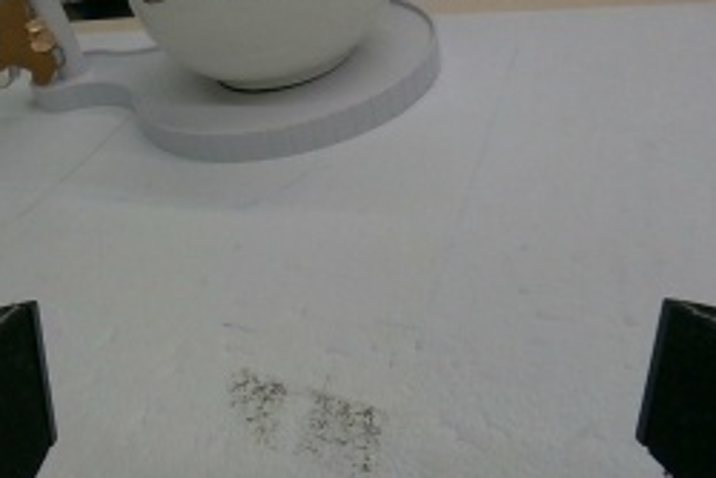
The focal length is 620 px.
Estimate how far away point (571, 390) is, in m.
0.17
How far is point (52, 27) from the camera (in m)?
0.37
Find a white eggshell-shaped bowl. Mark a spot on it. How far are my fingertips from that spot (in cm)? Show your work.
Where the fingertips would meet: at (326, 347), depth ≈ 11.2 cm
White eggshell-shaped bowl: at (259, 21), depth ≈ 26.4 cm
Forward = object depth - fingertip depth = 26.4 - 11.2 = 15.2 cm
Right of the fingertips ≈ -1.6 cm
Down from the fingertips ≈ -12.8 cm
Distance = sqrt(forward^2 + right^2 + down^2) = sqrt(15.2^2 + (-1.6)^2 + (-12.8)^2) = 19.9 cm
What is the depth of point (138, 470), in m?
0.18
